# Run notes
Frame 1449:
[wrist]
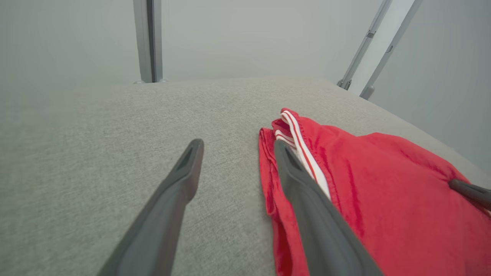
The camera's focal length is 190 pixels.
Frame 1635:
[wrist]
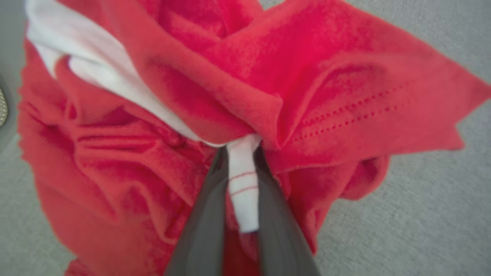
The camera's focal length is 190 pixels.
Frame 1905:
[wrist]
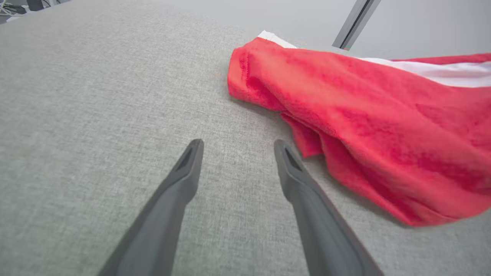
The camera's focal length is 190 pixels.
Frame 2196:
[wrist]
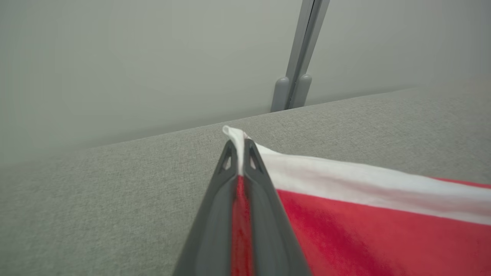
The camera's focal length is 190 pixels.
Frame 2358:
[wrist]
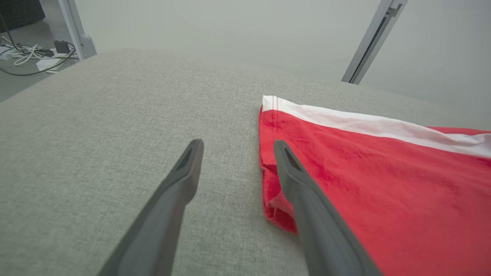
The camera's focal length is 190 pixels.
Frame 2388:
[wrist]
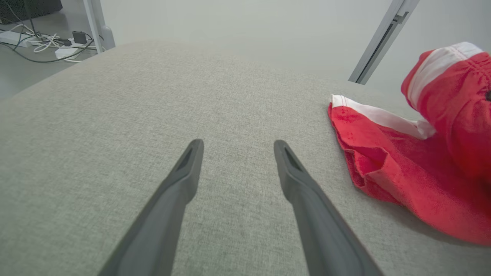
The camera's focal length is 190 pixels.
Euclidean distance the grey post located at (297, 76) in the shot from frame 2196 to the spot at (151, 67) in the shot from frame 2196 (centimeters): 36.3
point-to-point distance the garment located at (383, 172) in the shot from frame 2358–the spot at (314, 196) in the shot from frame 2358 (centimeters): 15.5
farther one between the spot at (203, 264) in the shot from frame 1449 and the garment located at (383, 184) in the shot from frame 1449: garment located at (383, 184) in the shot from frame 1449
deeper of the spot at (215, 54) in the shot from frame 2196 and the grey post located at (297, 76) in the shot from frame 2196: grey post located at (297, 76) in the shot from frame 2196
